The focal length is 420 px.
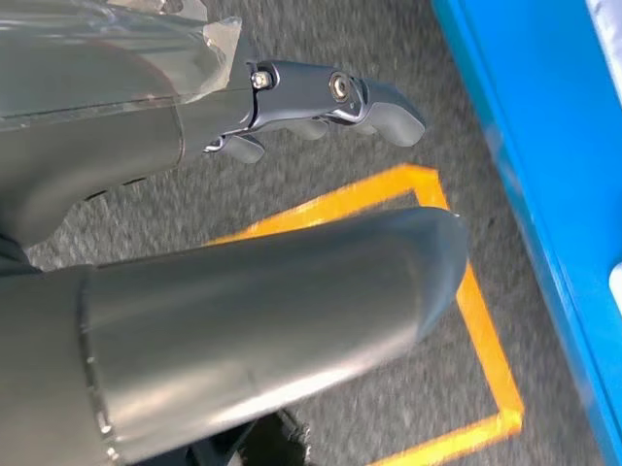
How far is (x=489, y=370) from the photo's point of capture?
680 millimetres

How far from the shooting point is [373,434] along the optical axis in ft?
2.228

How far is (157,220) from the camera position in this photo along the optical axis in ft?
2.133

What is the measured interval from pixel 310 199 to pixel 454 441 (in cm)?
47.1

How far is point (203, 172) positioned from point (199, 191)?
0.030m

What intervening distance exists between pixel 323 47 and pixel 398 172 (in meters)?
0.214

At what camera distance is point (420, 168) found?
2.101 feet

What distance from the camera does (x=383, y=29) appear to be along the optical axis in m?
0.605

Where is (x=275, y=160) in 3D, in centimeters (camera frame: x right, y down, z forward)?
(-5.3, -10.9, 63.6)

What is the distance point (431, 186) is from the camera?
0.644 m

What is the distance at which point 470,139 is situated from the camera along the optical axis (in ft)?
2.086

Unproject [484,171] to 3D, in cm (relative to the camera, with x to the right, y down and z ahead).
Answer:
(26.9, -9.6, 64.2)

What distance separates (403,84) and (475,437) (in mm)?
588

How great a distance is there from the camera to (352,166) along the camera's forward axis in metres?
0.628

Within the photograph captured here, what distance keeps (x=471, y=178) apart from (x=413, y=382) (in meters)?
0.338

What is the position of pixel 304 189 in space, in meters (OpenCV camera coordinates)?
(-0.009, -0.065, 0.632)

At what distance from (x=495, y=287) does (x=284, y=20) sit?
51.6cm

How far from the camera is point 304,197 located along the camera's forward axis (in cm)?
63.3
